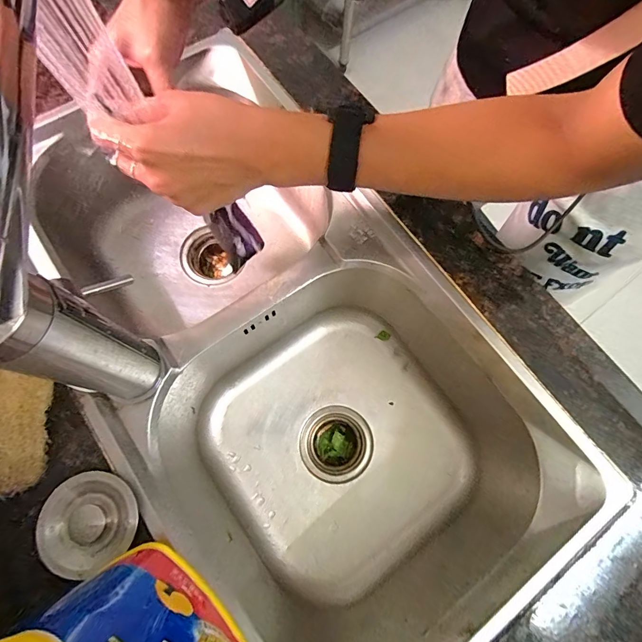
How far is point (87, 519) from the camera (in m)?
0.331
